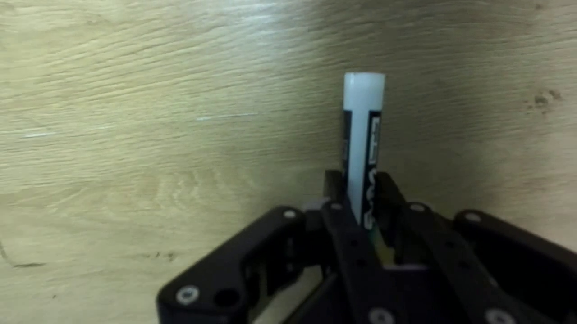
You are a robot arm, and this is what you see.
<question>Which is the closer of the two, the point at [302, 127] or the marker? Return JSON.</question>
<answer>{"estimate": "marker"}</answer>
<question>camera to the point at [558, 65] distance pls
I need it in millimeters. Return JSON.</question>
<answer>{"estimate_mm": 231}</answer>
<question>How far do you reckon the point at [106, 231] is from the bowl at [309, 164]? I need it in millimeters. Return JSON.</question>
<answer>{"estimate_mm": null}</answer>
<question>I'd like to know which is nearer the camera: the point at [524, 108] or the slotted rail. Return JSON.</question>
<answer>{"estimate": null}</answer>
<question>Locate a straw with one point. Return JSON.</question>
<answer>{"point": null}</answer>
